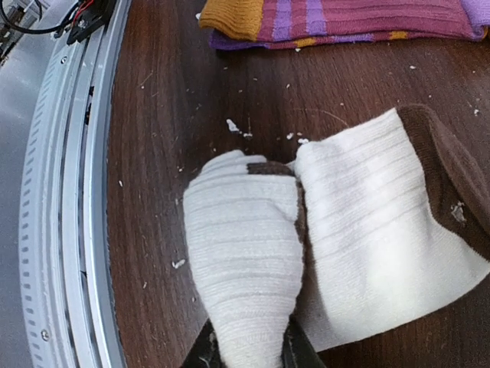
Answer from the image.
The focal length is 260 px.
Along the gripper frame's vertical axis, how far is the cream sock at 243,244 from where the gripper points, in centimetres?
up: 3.8 centimetres
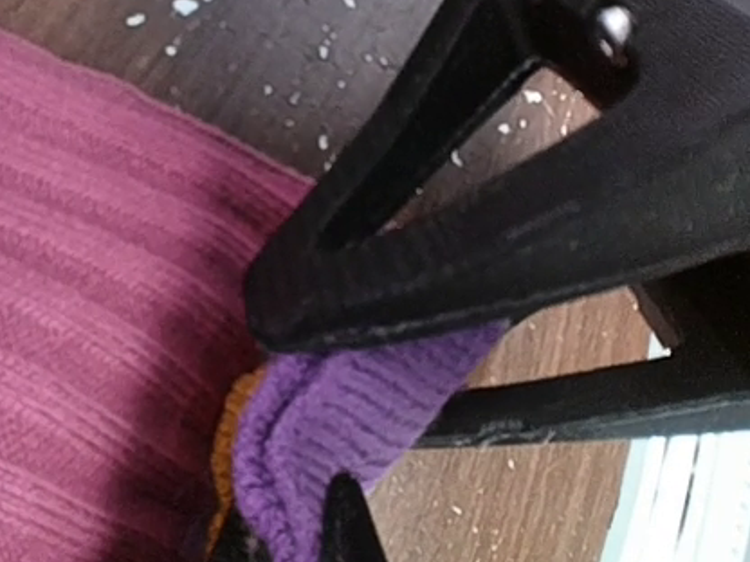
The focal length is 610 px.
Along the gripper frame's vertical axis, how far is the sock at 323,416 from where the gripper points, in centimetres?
up: 2.3 centimetres
